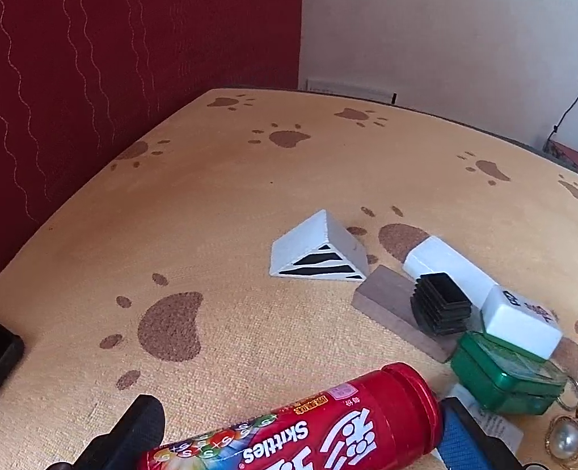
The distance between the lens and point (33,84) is 204 millimetres.
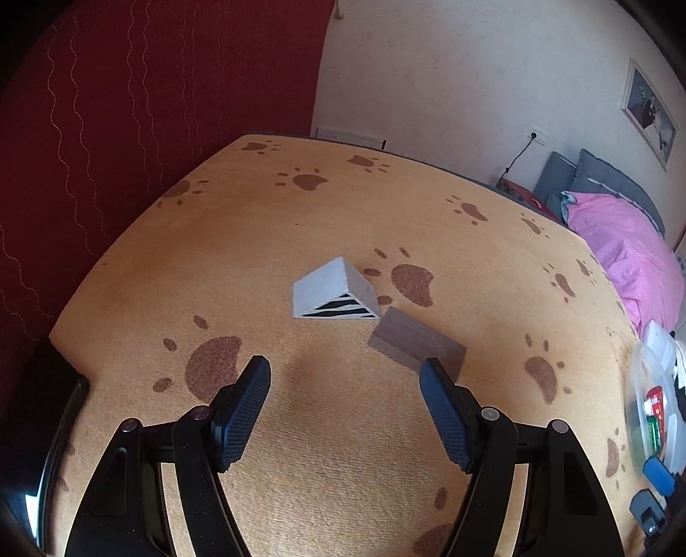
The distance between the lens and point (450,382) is 93 millimetres.
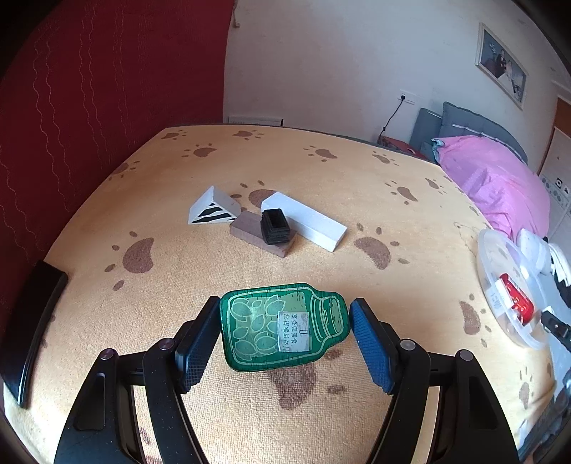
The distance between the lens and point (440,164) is 1225 millimetres.
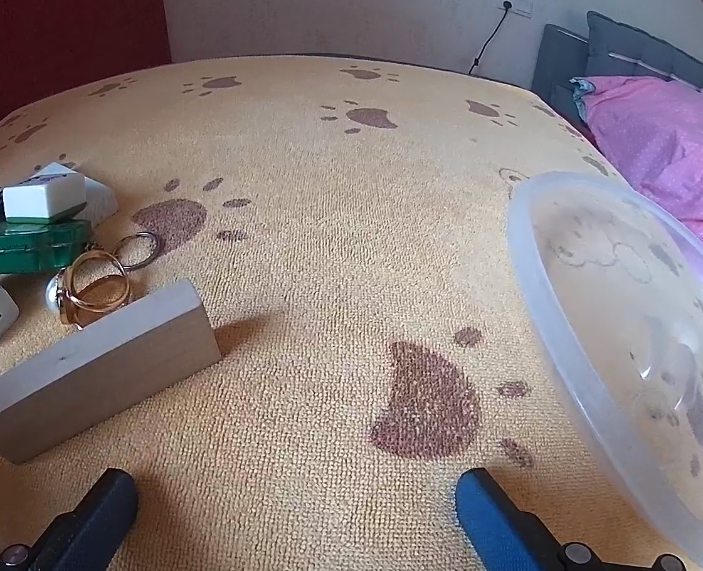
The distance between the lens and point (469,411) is 124 millimetres.
